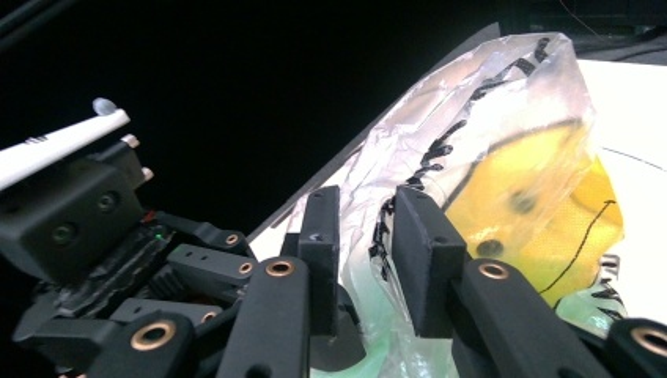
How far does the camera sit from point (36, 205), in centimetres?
12.8 cm
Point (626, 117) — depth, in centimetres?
31.9 cm
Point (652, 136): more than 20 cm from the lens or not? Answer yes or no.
yes
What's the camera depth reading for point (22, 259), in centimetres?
12.4 cm
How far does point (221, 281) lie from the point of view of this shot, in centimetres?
14.2 cm
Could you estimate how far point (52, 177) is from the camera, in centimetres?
13.9 cm
